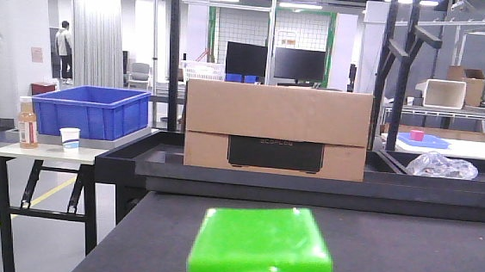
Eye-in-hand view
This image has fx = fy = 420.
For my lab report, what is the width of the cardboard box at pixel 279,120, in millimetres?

About 205 millimetres.

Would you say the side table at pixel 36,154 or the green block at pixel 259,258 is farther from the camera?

The side table.

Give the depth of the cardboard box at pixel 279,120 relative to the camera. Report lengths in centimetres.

About 102.0 centimetres.

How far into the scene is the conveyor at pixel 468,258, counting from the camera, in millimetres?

About 846 millimetres.

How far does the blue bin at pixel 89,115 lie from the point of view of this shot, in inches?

About 60.5 inches.

